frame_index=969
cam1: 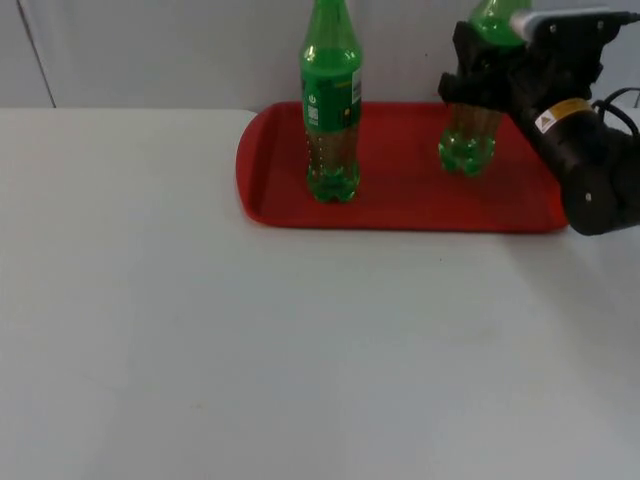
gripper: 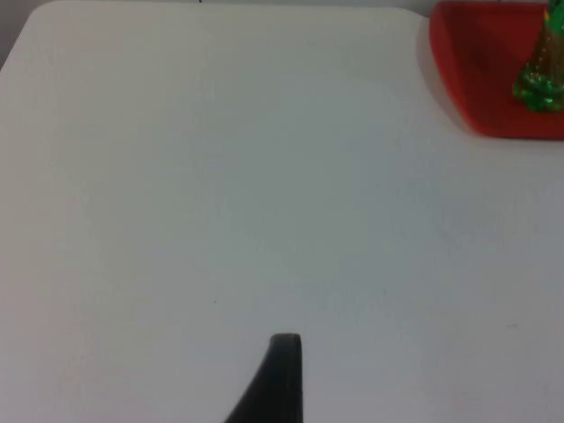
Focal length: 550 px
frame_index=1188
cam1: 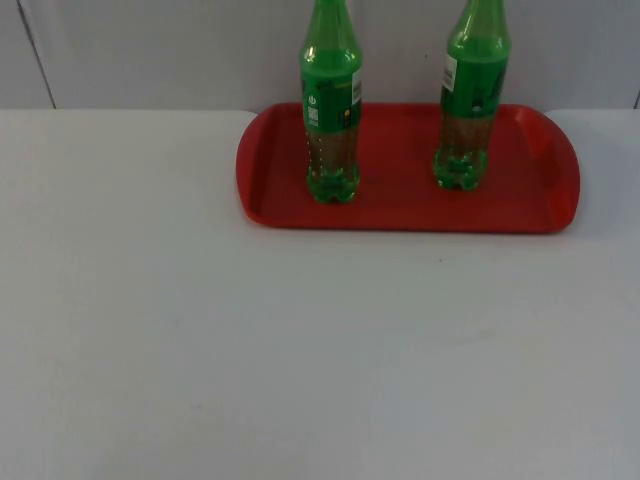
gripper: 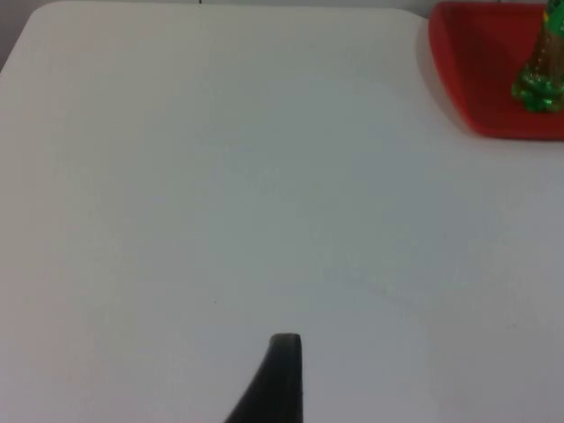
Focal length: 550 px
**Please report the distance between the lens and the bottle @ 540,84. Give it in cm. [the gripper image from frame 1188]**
About 59.9 cm.

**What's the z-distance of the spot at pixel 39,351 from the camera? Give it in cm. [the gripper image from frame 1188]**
About 41.9 cm.

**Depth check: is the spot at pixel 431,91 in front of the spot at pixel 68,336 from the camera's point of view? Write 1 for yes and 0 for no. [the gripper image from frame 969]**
0

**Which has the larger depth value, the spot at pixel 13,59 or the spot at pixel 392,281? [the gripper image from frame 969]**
The spot at pixel 13,59.

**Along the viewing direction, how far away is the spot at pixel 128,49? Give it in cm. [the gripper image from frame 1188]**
About 68.1 cm.

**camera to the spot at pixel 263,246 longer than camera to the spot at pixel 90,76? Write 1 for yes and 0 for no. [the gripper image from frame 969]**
0

